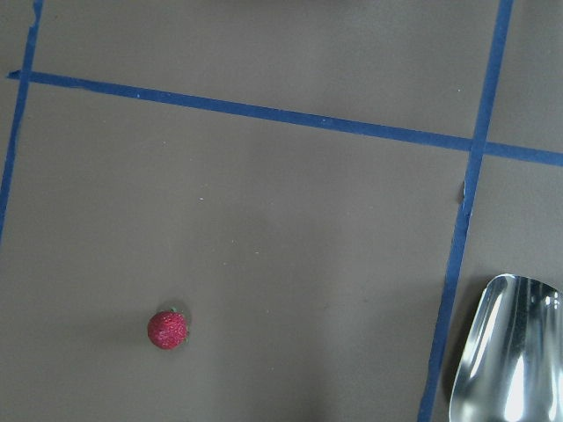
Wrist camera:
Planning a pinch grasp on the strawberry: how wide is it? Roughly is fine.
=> 30 millimetres.
